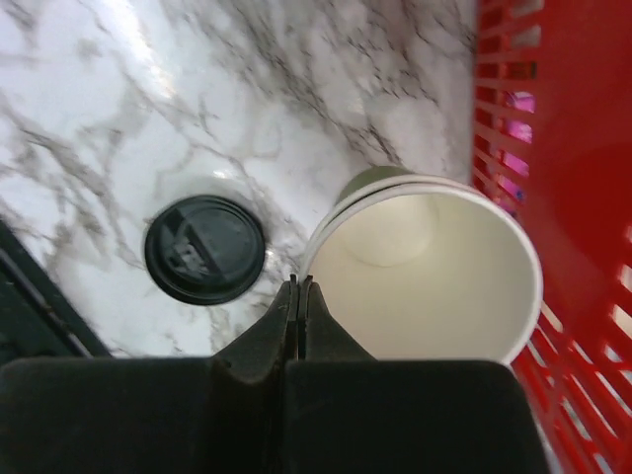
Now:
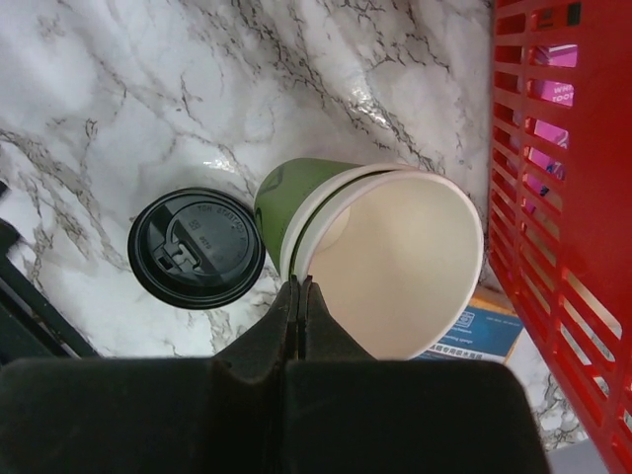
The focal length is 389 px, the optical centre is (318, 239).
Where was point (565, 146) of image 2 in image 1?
[527, 177]
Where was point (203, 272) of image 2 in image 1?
[208, 271]
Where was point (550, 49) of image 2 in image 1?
[517, 95]
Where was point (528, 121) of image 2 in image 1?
[500, 153]
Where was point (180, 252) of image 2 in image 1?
[188, 252]
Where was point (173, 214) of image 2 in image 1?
[184, 218]
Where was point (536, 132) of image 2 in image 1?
[506, 163]
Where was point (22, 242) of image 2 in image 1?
[43, 236]
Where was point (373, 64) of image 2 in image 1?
[371, 95]
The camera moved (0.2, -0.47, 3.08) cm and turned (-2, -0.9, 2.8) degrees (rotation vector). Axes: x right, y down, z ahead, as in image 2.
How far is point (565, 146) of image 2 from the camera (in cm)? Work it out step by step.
Same point in image 1: (527, 177)
Lens distortion: small
With the camera's turn undone = (527, 177) rotated by (2, 0.9, -2.8) degrees = (533, 152)
Parallax in x = 533 - 565 = -32 px
Pixels from centre = 533 - 318 = 215 px
Depth = (focal length · move right - pixels from centre · move ahead) / parallax = (389 · 0.2 - 215 · 3.08) / (-32) = (77.8 - 662.2) / (-32) = -584.4 / (-32) = 18.3 cm
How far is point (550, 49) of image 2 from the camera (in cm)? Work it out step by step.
Same point in image 1: (517, 95)
Lens distortion: small
With the camera's turn undone = (517, 95) rotated by (2, 0.9, -2.8) degrees = (520, 68)
Parallax in x = 520 - 550 = -30 px
Pixels from centre = 520 - 318 = 202 px
Depth = (focal length · move right - pixels from centre · move ahead) / parallax = (389 · 0.2 - 202 · 3.08) / (-30) = (77.8 - 622.16) / (-30) = -544.36 / (-30) = 18.1 cm
